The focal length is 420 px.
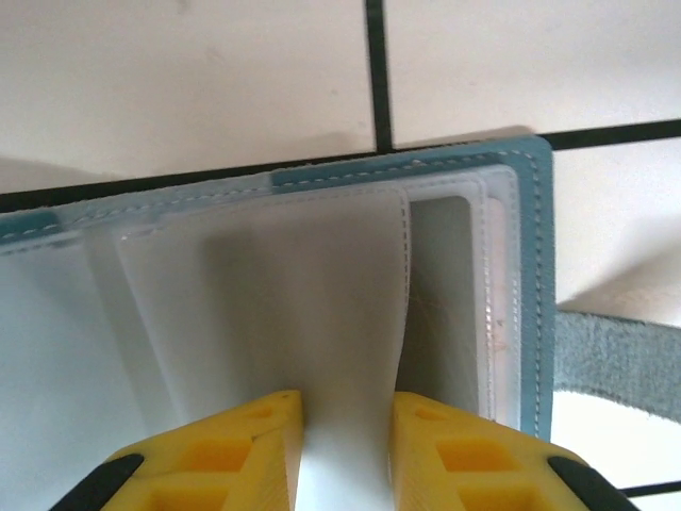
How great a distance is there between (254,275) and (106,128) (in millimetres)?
41

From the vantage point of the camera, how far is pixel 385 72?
83mm

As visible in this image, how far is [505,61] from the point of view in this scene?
83mm

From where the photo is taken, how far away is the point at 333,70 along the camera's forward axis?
0.08 metres

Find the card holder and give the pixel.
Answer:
(537, 266)

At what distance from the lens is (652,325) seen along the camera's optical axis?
0.10m

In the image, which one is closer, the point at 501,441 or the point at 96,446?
the point at 501,441

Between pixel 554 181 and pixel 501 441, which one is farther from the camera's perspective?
pixel 554 181

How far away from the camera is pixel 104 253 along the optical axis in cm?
8.5

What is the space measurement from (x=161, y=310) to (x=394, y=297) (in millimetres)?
48

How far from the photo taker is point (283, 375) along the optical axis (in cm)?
9.1

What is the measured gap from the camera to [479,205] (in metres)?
0.09

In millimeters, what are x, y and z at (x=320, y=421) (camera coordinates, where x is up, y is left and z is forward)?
(-36, 4, 94)

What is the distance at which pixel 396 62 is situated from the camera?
82 mm

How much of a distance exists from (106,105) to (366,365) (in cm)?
7.4

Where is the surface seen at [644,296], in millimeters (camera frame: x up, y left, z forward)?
(-9, -74, 100)

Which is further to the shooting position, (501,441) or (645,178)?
(645,178)
